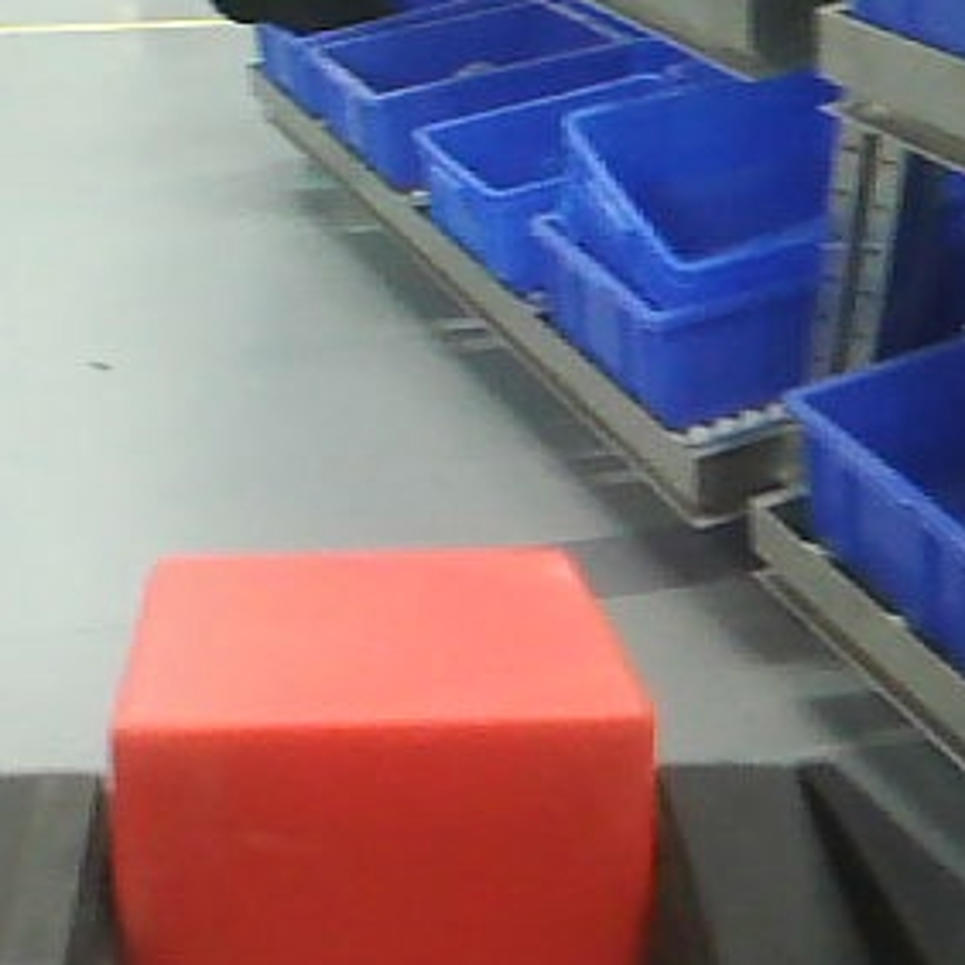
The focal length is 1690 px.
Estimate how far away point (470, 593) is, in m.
0.12
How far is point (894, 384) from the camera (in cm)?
169.9
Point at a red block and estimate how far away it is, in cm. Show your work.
Pixel: (388, 799)
Opposite edges: (118, 879), (651, 863)
Size in the image = √((651 − 118)² + (879 − 863)²) = 533 px
Actual size ≈ 3.4 cm
Depth = focal length × actual size ÷ size in the image = 1690 × 3.4 ÷ 533 = 10.8 cm
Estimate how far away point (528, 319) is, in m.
2.29
